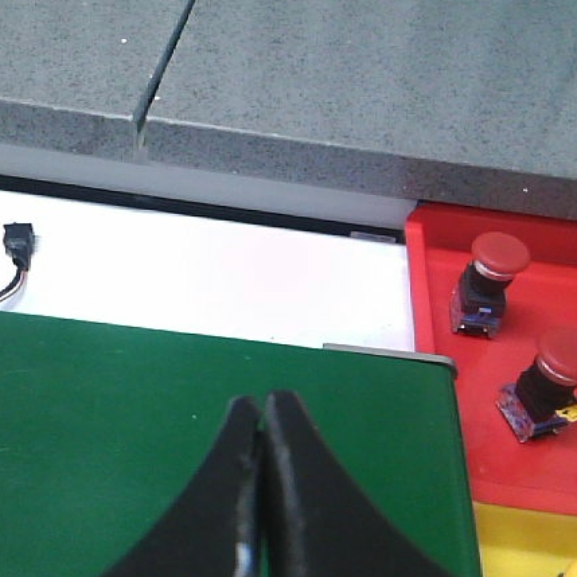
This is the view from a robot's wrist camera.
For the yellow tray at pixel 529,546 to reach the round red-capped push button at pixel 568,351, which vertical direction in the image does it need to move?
up
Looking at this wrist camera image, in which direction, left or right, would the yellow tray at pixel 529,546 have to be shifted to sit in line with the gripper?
left
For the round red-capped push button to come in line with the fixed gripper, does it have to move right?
no
